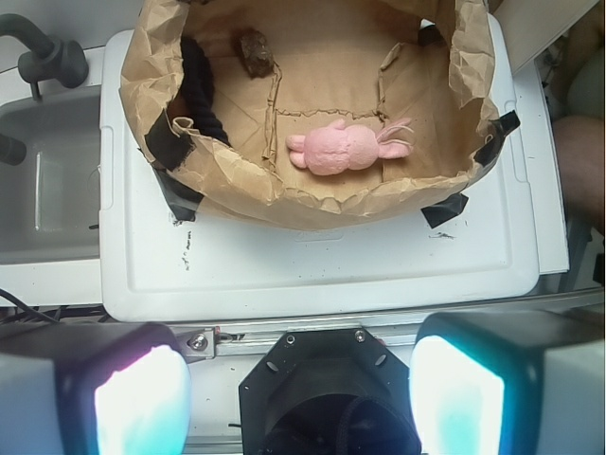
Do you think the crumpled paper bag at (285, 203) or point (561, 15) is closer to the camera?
the crumpled paper bag at (285, 203)
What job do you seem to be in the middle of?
Probably picking items out of a bag, or putting them in.
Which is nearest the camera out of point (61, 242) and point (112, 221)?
point (112, 221)
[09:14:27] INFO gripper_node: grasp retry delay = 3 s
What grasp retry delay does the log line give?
The log line gives a grasp retry delay of 3 s.
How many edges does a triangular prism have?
A triangular prism has nine edges.
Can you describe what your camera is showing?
An open brown paper bag holding a pink toy and a couple of darker items sits on a white plastic surface beside a grey sink, with my gripper at the bottom of the view.
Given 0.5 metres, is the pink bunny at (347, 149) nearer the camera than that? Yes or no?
yes
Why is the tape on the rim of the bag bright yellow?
The tape on the bag isn't yellow, it's black.
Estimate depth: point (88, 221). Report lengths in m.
roughly 0.36 metres
